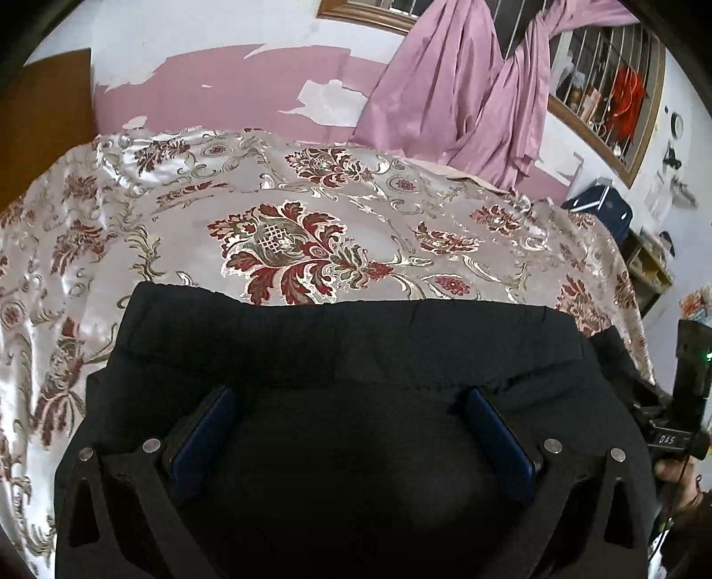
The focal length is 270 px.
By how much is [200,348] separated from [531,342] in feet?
0.61

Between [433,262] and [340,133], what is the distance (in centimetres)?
69.5

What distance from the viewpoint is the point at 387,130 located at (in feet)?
2.44

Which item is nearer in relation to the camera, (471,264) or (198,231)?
(198,231)

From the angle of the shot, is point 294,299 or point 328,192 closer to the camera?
point 294,299

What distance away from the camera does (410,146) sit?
2.527 ft

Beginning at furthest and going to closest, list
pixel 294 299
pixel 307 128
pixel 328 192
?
pixel 307 128 > pixel 328 192 > pixel 294 299

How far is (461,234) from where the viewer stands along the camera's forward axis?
523mm

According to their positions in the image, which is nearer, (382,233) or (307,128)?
(382,233)

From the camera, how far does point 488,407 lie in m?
0.09

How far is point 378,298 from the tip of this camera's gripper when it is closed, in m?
0.12

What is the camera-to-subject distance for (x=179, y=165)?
461 millimetres

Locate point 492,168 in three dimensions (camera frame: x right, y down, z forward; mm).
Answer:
(502, -505, 791)

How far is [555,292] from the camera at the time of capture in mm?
328

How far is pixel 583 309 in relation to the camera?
314mm

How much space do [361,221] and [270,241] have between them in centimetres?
12.5

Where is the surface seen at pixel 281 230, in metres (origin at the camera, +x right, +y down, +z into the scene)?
(-0.071, -0.080, 0.264)

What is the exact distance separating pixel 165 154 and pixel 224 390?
0.66m

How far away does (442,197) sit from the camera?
589 mm

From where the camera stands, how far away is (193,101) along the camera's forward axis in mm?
597

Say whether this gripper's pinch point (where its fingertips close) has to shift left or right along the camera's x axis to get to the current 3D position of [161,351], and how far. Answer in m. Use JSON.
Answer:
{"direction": "left", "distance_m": 0.094}

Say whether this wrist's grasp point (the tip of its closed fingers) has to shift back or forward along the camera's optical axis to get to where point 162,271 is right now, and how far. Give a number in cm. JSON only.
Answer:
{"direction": "forward", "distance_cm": 5.6}

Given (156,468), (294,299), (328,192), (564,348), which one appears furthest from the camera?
(328,192)

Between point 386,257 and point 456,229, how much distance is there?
0.32m

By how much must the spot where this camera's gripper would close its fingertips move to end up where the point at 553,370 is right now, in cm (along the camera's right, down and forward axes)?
(12.8, 0.3, 0.6)

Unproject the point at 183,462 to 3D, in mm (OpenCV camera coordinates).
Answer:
(-50, 45, 61)
